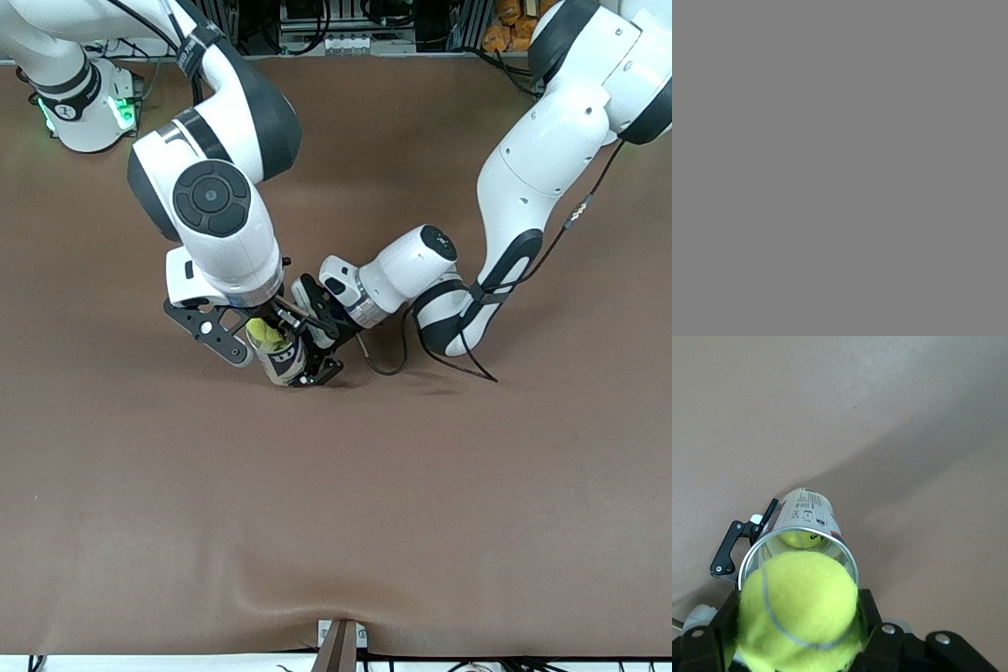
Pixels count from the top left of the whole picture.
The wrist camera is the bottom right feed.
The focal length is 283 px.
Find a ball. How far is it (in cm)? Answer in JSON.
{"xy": [797, 614], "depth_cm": 11.9}
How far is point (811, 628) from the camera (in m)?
0.117
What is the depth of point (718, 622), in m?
0.121
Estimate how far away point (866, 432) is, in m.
0.365
